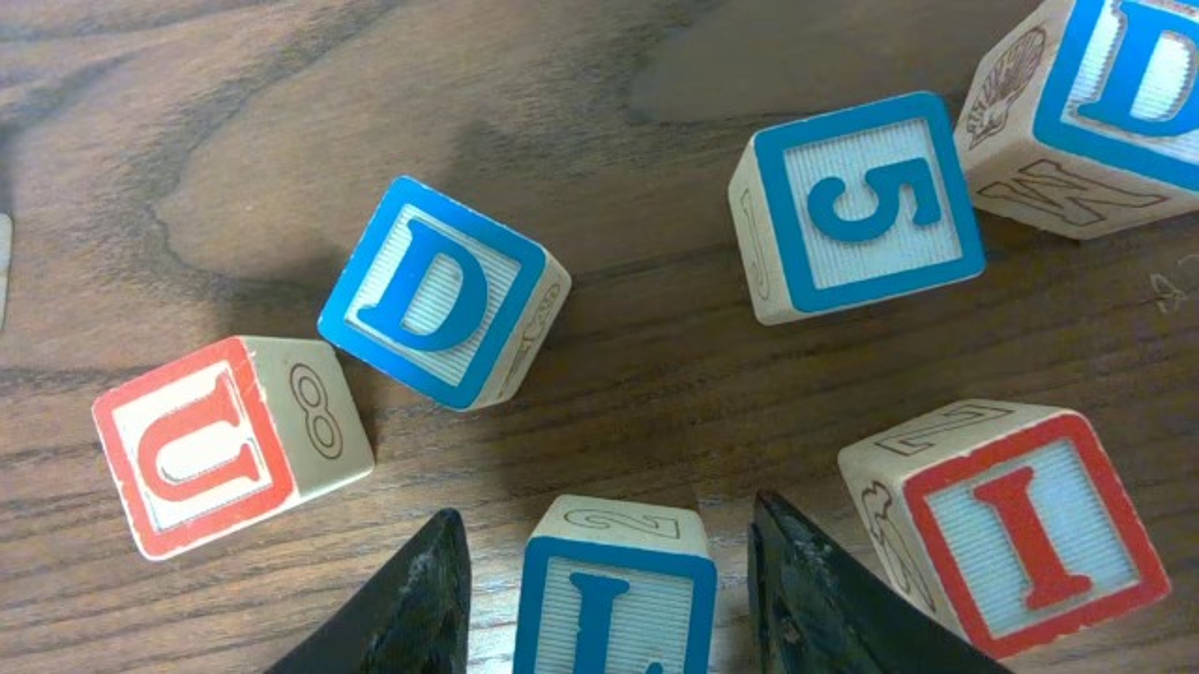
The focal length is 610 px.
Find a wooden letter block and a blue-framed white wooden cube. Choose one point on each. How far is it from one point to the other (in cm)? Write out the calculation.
Wooden letter block: pixel (231, 429), depth ≈ 10.0 cm
Blue-framed white wooden cube: pixel (446, 298), depth ≈ 9.7 cm
Offset in the image plane ≈ 4.2 cm
Depth offset = 10.0 - 9.7 = 0.3 cm
Total distance = sqrt(offset in the image plane^2 + depth offset^2) = sqrt(4.2^2 + 0.3^2) = 4.2 cm
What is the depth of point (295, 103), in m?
0.135
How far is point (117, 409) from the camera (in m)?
0.102
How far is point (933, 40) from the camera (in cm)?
12.3
